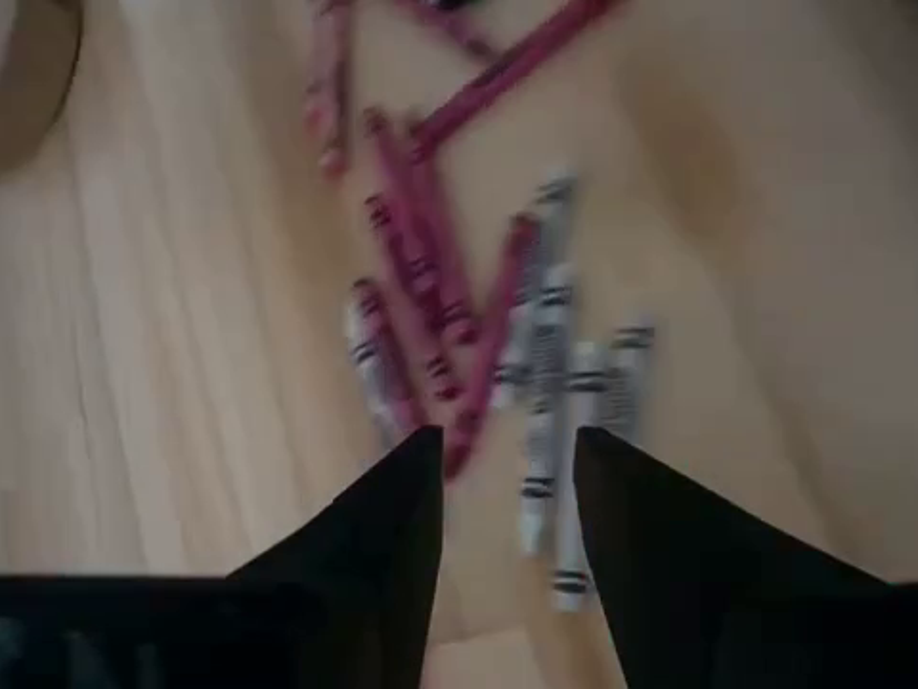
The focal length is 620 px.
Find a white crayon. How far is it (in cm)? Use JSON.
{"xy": [555, 305], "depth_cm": 19.8}
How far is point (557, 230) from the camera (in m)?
0.205
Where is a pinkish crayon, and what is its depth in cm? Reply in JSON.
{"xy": [465, 429], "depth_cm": 20.7}
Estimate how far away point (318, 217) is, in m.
0.248
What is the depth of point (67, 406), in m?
0.298
